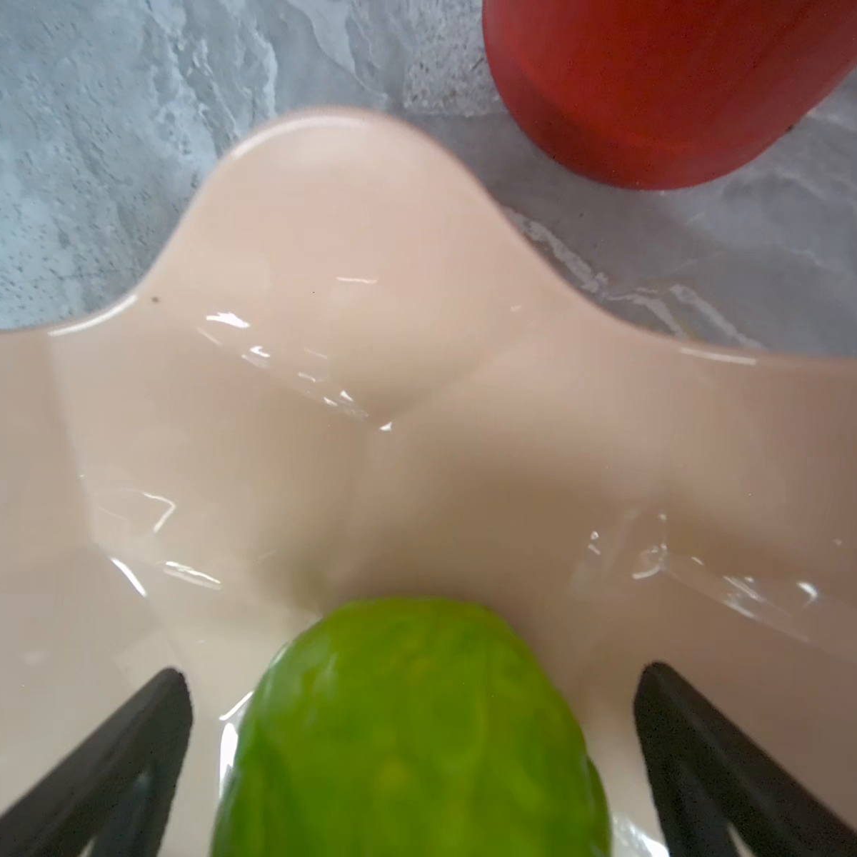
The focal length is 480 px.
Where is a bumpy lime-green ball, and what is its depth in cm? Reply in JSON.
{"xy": [410, 745], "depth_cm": 7.0}
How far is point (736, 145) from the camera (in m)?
0.111
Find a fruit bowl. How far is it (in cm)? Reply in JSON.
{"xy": [353, 412], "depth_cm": 9.9}
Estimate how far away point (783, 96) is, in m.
0.095
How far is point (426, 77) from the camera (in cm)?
13.2
